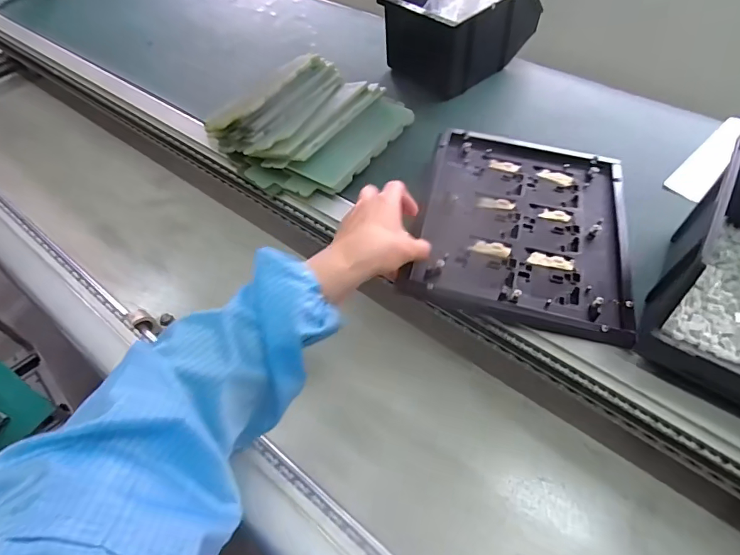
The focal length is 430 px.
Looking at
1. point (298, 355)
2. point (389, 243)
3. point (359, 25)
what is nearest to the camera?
point (298, 355)

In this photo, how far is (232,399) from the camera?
31.5cm

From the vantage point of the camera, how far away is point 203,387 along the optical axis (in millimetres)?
299

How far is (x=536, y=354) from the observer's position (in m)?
0.438

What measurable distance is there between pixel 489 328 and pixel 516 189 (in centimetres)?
18.6

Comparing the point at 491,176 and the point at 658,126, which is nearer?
the point at 491,176

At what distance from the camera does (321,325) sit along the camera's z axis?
1.095 feet

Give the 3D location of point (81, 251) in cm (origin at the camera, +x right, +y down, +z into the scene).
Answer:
(-44.3, -4.0, 66.6)

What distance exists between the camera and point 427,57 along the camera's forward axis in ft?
2.150

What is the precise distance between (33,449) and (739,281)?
1.895ft

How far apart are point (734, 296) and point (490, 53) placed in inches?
19.31

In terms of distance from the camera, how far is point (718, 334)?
0.379 m

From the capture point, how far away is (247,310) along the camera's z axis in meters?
0.331

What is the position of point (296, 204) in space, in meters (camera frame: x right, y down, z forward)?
(-0.097, -0.097, 0.576)

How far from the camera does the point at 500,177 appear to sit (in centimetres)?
54.6

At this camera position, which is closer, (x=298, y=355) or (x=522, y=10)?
(x=298, y=355)

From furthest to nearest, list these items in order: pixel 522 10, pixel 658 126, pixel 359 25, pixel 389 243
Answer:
pixel 359 25, pixel 522 10, pixel 658 126, pixel 389 243

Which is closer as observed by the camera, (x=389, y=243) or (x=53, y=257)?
(x=389, y=243)

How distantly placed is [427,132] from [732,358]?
45.1cm

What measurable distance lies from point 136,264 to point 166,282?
0.058 m

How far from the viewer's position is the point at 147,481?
0.875ft

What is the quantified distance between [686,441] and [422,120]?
507 mm

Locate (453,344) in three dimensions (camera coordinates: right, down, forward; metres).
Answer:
(0.105, 0.085, 0.545)
